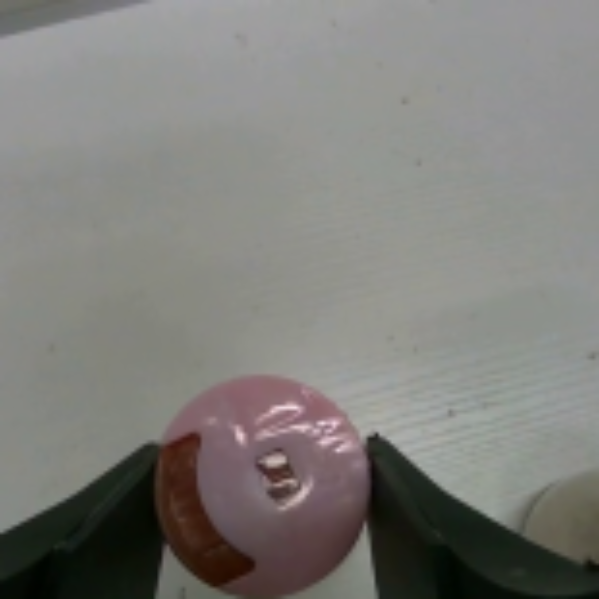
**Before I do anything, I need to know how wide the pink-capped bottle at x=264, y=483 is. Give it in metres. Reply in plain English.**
Looks like 0.046 meters.

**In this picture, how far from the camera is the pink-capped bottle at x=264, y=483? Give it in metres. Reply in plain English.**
0.129 meters or so.

